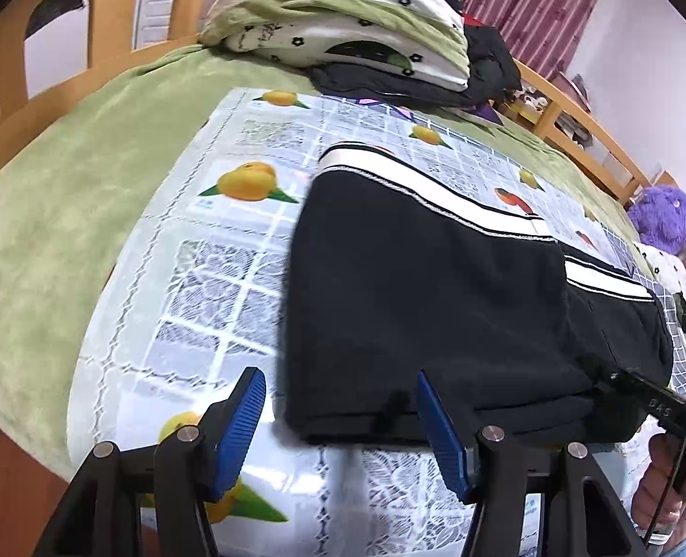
Using depth, how far is the spot at pixel 502,132 from the spot at pixel 131,171? Use mm. Answer in a sentence.
The segment joining the spot at pixel 502,132 and the spot at pixel 131,171 has a length of 971 millimeters.
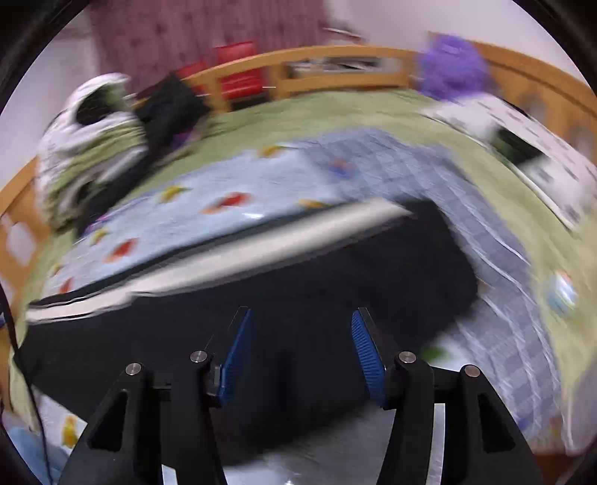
Using depth, how far is the spot at pixel 403,360 from the spot at pixel 366,214? Use mm. Answer in a sentence.
The segment joining the spot at pixel 403,360 and the spot at pixel 366,214 has a length of 228 millimeters.
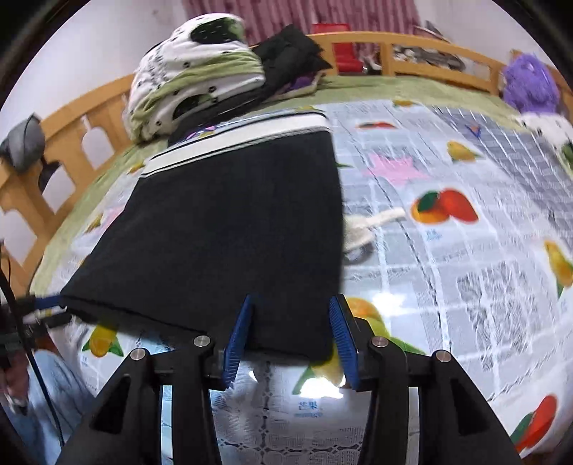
Using depth, how far is the spot at pixel 395,318 from the spot at pixel 195,257? Use mm. Answer in a sentence.
The segment joining the spot at pixel 395,318 and the spot at pixel 195,257 has a length of 154 millimeters.
